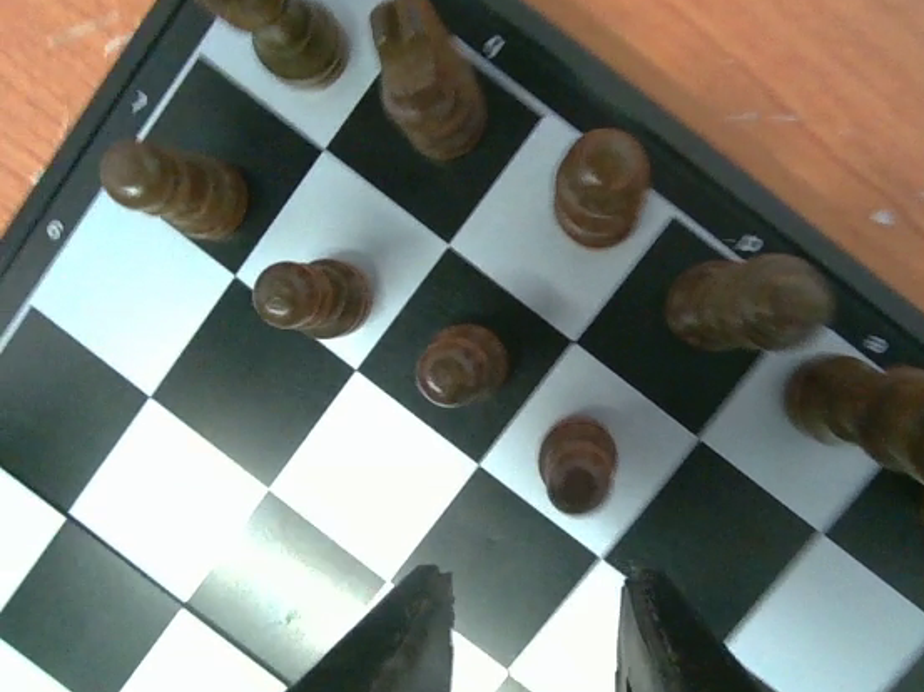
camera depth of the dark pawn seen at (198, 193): 11.7 cm
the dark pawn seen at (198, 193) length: 2.7 cm
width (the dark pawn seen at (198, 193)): 1.2 cm
